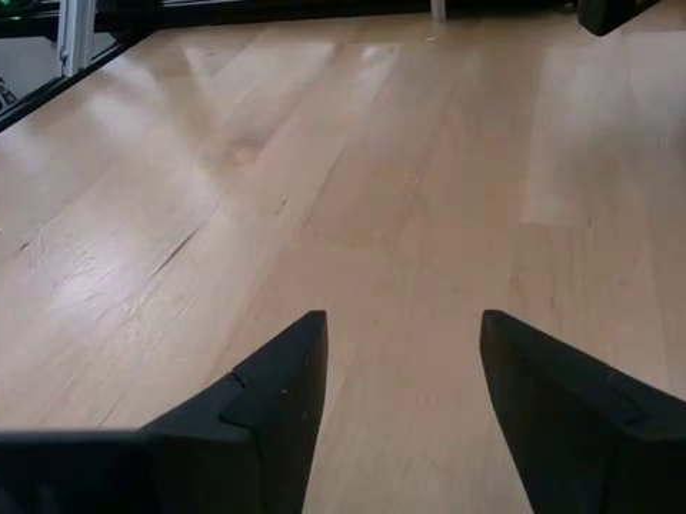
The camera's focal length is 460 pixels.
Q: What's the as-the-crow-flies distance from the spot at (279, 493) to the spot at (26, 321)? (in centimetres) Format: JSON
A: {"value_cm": 18.3}
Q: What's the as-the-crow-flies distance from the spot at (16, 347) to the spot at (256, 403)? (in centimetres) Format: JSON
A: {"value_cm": 17.3}
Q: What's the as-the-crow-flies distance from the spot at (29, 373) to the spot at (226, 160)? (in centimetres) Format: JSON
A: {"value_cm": 14.0}
